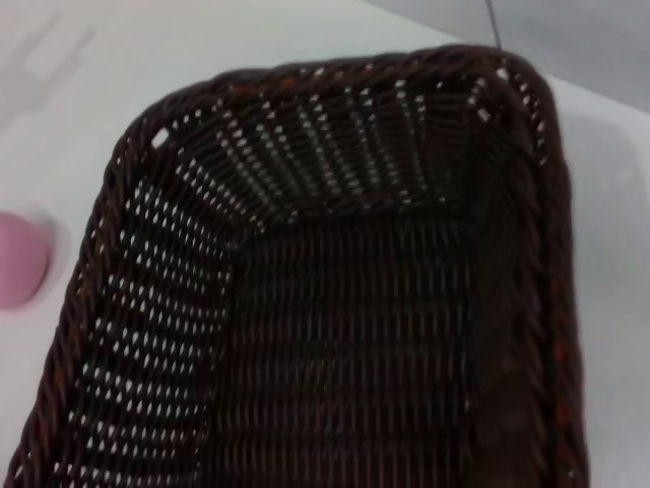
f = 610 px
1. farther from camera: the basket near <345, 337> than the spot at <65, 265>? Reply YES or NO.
NO
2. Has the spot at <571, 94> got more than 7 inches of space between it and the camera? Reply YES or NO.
YES
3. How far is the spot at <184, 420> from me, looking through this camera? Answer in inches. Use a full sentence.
From the look of it, the spot at <184, 420> is 13.2 inches from the camera.
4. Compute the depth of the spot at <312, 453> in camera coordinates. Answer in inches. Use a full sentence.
The distance from the camera to the spot at <312, 453> is 12.4 inches.
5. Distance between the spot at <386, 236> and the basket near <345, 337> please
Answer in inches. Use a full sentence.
The estimated distance from the basket near <345, 337> to the spot at <386, 236> is 2.4 inches.
